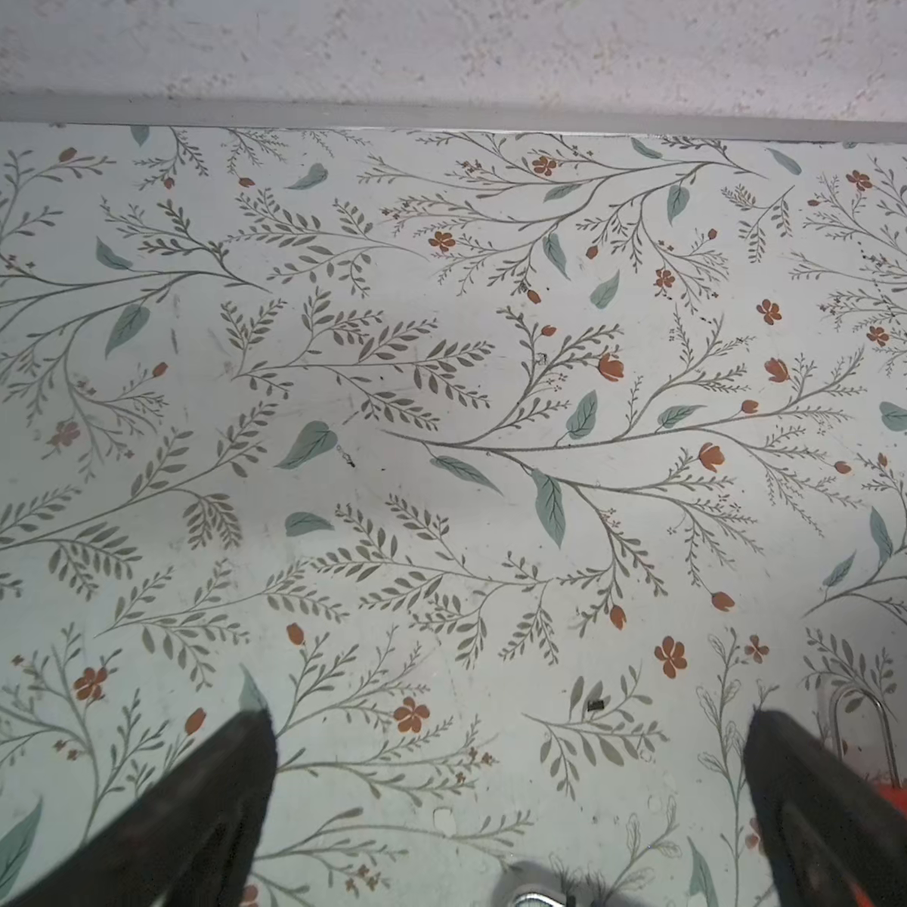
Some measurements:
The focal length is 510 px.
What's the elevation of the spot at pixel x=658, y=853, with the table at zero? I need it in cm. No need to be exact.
Approx. 0 cm.
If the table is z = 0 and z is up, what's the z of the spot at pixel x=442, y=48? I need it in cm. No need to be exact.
Approx. 2 cm.
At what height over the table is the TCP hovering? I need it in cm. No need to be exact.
Approx. 15 cm.
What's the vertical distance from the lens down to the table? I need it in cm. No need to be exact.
Approx. 26 cm.
